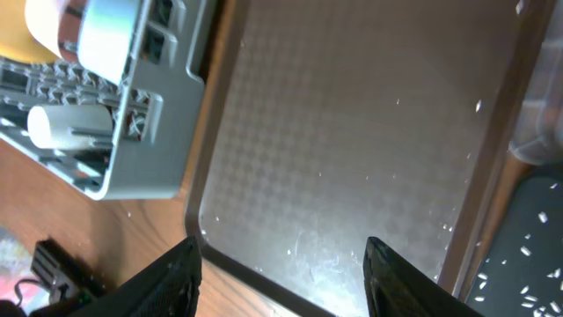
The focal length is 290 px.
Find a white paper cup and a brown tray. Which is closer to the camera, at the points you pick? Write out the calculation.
White paper cup: at (54, 120), depth ≈ 37.5 cm
Brown tray: at (356, 144), depth ≈ 27.7 cm
Depths: 27.7 < 37.5
Closer to the camera: brown tray
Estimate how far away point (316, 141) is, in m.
0.298
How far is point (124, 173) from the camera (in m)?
0.317
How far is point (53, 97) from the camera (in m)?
0.533
